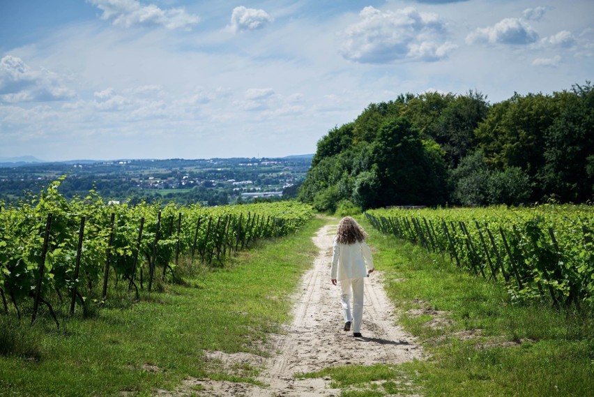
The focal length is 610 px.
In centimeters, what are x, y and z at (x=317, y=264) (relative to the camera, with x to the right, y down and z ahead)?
(86, 277, 2572)

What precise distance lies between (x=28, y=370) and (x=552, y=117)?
2656 inches

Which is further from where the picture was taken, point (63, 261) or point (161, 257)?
point (161, 257)

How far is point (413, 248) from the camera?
88.9 ft

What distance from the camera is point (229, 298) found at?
1521 centimetres

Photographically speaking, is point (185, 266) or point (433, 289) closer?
point (433, 289)

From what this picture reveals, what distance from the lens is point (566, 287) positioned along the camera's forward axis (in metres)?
11.5

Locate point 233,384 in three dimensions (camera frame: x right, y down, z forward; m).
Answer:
(-0.85, 2.51, 8.32)

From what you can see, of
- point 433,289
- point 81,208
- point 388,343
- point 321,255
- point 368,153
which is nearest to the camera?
point 388,343

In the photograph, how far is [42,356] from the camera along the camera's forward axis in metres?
7.86

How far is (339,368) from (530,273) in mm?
6474

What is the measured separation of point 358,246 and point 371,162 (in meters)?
63.4

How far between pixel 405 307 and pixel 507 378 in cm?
675

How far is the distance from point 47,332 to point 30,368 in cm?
194

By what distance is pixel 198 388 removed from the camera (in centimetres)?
793

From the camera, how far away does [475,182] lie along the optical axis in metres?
69.2

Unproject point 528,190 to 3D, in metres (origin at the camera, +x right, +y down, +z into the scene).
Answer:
(24.00, -0.80, 63.81)

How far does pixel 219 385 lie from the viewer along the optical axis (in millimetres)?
8211

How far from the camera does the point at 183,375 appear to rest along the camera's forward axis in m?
8.34

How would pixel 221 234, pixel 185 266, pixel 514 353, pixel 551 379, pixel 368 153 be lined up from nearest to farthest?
pixel 551 379
pixel 514 353
pixel 185 266
pixel 221 234
pixel 368 153

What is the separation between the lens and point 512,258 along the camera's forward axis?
14492 millimetres

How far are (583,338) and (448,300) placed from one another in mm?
5046

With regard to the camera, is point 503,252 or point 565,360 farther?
point 503,252
